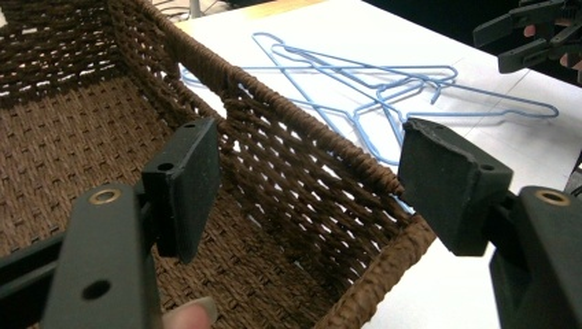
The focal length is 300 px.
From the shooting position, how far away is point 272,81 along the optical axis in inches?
15.46

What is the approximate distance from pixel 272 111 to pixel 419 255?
11.1 centimetres

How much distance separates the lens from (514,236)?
71 millimetres

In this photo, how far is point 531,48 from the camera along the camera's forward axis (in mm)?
303

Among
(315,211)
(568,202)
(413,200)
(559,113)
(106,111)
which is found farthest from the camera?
(559,113)

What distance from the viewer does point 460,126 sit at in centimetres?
37.2

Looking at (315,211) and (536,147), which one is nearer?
(315,211)

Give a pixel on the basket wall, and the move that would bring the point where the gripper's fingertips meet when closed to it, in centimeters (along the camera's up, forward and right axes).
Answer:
(301, 170), offset (-0.8, 6.7, 0.1)

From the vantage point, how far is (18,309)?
60mm

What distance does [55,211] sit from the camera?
0.23 metres

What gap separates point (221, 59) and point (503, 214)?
0.18m

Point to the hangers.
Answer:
(371, 88)

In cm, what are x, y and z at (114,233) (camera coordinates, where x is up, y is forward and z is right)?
(-1.4, 6.1, -3.6)

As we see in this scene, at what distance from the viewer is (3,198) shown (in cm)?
22.9

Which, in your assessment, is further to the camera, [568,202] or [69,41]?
[69,41]

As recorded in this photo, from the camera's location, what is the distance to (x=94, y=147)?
27.4 centimetres

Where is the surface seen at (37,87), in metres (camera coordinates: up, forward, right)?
(0.083, 0.315, -0.270)

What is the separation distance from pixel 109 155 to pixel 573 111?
60.0 cm

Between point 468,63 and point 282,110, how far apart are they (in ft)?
1.54
